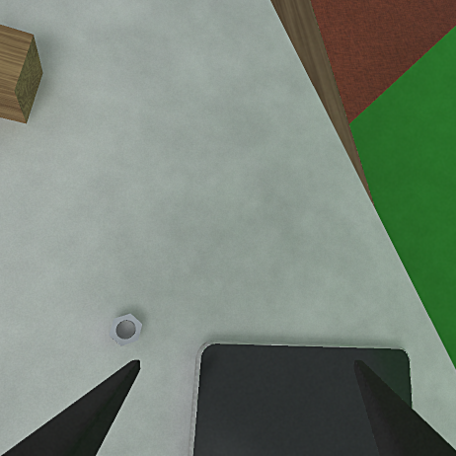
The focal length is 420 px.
How far are the pincers' tips from the phone located at (287, 398), in centimeters? Just the number.

12.2

How far are the pincers' tips from the nut located at (120, 320), in centimeters? Just the number.

11.5

How far are the pincers' tips from the block located at (3, 70), in centimeters? Just the number.

20.4

How far are the pincers' tips from the spot at (193, 48), in centimeters? Just the number.

24.9

How far are the pincers' tips from the spot at (195, 210), in centimeters? Just the number.

14.7

